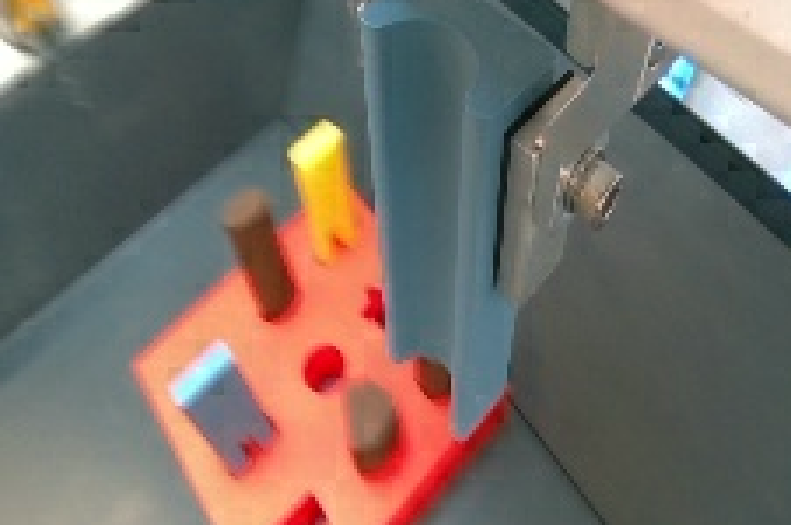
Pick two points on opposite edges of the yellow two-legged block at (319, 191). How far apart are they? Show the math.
Physical size: about 3.9 cm
Endpoints: (302, 196), (346, 185)
Size in the image = sqrt((346 - 302)^2 + (196 - 185)^2) = 45 px
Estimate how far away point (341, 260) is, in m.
0.505
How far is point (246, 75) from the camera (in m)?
0.600
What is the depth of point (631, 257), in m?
0.418
